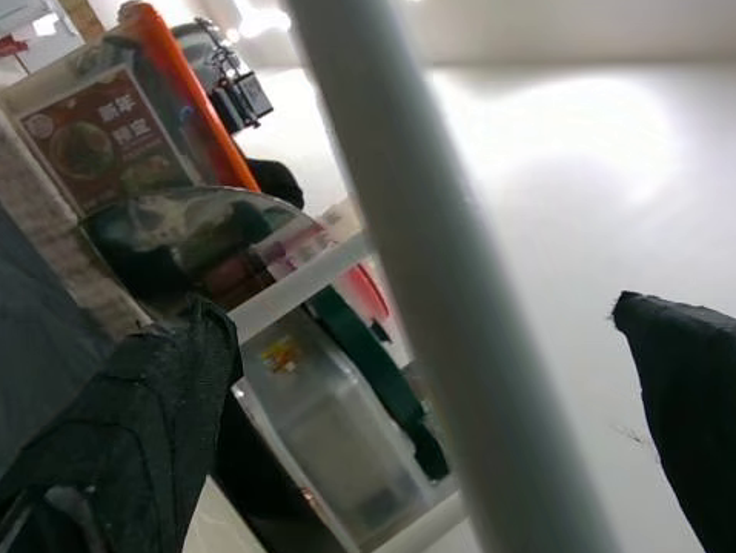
So how far is the spot at <340, 366> from the spot at <36, 449>, in m?

0.832 metres.

So how far is the spot at <163, 139> from the spot at <363, 6>, in m?

1.054 metres.

So how far is the spot at <126, 532> from the spot at <86, 182>, in m?

1.074 metres.

Depth reading at the spot at <86, 182>, in m?

1.036 metres.

Checking: how far is the spot at <363, 6> from my camera right now, in m?

0.083 metres.

